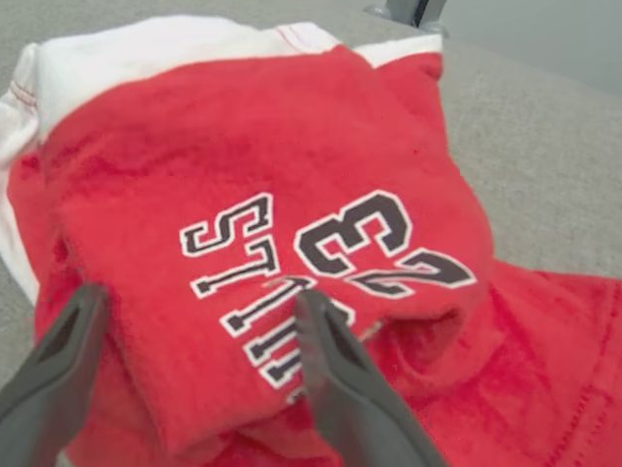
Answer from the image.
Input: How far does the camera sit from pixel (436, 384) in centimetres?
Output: 12.5
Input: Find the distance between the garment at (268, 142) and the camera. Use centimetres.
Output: 12.7
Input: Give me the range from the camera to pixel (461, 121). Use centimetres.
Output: 25.1
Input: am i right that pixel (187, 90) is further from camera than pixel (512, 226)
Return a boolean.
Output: false
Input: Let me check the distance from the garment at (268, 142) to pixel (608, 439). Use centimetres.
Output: 11.9
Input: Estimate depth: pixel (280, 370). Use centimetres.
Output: 9.8
